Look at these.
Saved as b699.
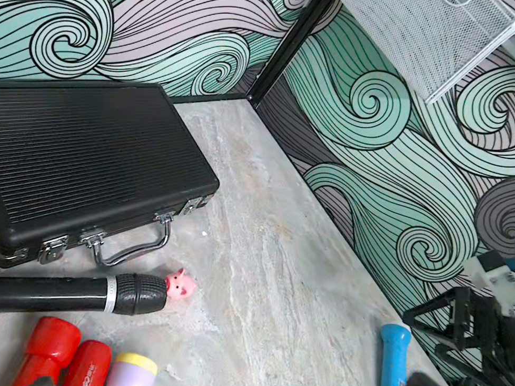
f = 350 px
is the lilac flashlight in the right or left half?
left

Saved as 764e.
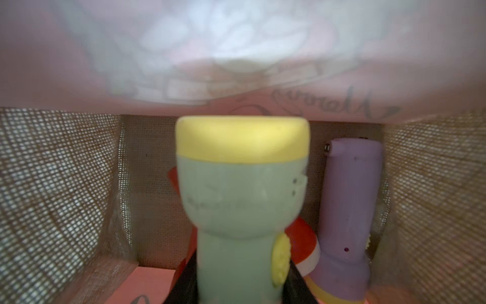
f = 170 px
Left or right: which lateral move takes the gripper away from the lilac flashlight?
left

